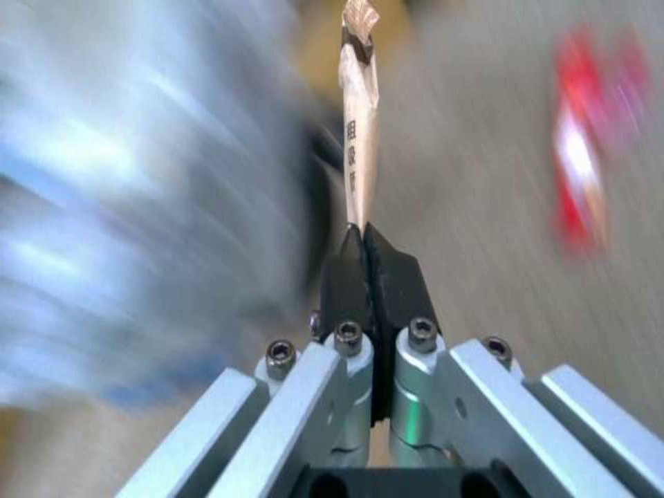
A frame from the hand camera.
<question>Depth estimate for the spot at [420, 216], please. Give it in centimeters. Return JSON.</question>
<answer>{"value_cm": 47.5}</answer>
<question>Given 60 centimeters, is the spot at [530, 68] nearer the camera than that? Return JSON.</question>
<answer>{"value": true}</answer>
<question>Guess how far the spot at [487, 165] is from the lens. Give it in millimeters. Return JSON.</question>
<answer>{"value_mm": 450}</answer>
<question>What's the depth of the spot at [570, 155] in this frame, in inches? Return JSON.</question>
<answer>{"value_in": 15.6}</answer>
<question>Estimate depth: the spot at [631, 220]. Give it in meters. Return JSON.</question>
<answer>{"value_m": 0.338}</answer>
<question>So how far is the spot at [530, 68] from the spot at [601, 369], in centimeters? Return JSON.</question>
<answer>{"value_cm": 32.5}</answer>
